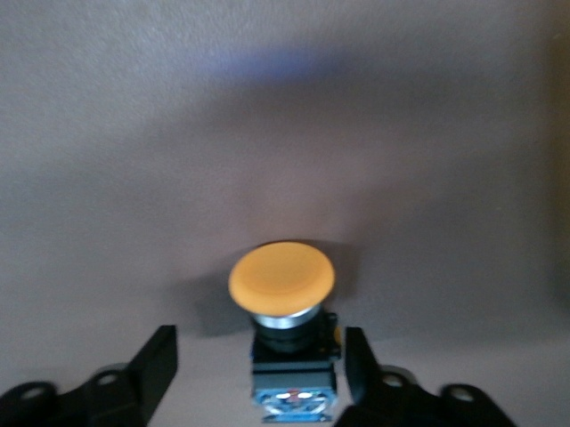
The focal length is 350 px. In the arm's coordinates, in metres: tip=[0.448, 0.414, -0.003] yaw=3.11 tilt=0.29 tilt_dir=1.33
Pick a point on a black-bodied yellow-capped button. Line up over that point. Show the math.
Black-bodied yellow-capped button: at (282, 285)
Going straight down, the gripper lands at: (264, 340)
Offset right in the picture ≈ 0.011 m
Offset up in the picture ≈ 0.045 m
Picture right, in the arm's axes = (cos(yaw), sin(yaw)) = (cos(3.11), sin(3.11)) = (-1.000, 0.032)
Picture up, in the arm's axes = (-sin(yaw), cos(yaw)) = (-0.032, -1.000)
Move = offset right × picture right + offset up × picture up = 0.011 × (-1.000, 0.032) + 0.045 × (-0.032, -1.000) = (-0.012, -0.045) m
New position = tip + move = (0.448, 0.414) + (-0.012, -0.045) = (0.436, 0.369) m
Distance to move = √((-0.012)² + (-0.045)²) = 0.047 m
Lined up already (within 0.02 m)? 0.047 ≥ 0.02, so no
